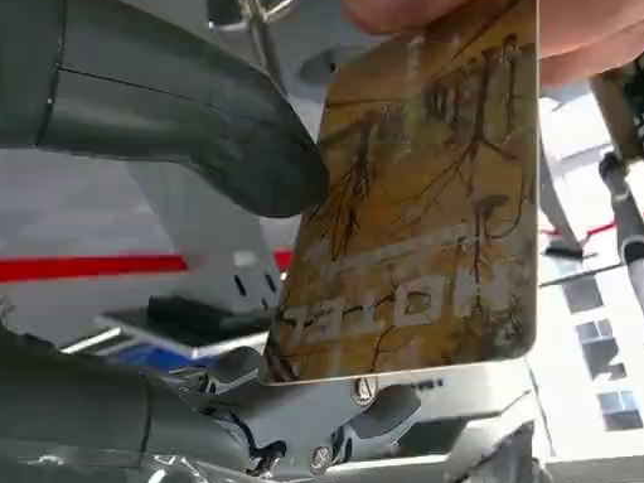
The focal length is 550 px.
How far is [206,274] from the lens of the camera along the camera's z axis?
118.5 cm

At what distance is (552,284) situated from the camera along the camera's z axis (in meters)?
5.754

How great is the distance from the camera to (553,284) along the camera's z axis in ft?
18.846

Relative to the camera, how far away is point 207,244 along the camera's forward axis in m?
1.198

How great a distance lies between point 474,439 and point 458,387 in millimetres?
511

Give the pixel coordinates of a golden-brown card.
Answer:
[417, 215]

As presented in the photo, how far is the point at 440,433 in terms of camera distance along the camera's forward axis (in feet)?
17.622

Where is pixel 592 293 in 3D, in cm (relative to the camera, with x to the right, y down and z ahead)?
(274.3, 52.7, 554.0)

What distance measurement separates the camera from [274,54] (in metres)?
1.618

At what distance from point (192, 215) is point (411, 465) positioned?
5090 millimetres

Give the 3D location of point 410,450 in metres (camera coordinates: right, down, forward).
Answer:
(0.911, 2.166, 5.550)

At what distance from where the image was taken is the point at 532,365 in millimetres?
5801

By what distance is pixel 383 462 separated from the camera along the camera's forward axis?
5.721 meters
